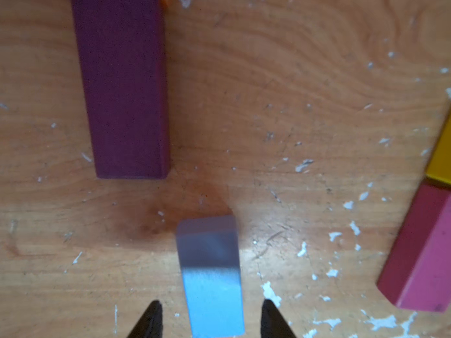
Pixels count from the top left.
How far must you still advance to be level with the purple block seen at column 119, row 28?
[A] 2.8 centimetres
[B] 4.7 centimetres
A
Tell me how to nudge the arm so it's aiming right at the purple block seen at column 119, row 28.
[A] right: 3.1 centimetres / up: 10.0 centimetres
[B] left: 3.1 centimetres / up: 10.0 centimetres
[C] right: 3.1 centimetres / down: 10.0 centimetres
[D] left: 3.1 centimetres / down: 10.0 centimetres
B
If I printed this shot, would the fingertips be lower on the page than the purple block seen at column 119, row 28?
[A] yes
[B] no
A
